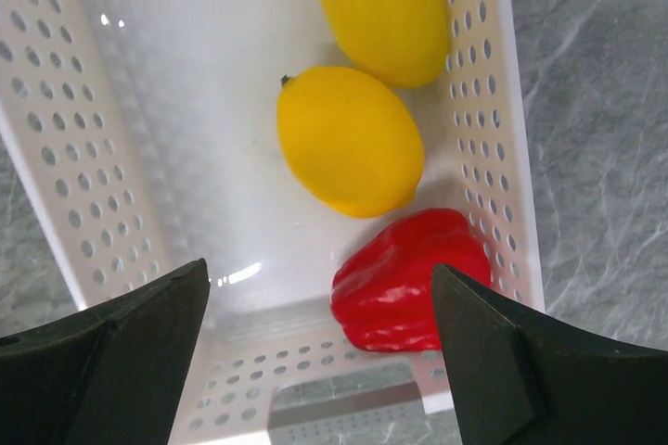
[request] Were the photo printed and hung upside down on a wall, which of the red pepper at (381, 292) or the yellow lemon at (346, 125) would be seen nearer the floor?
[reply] the yellow lemon
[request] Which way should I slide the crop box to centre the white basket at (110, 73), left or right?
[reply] left
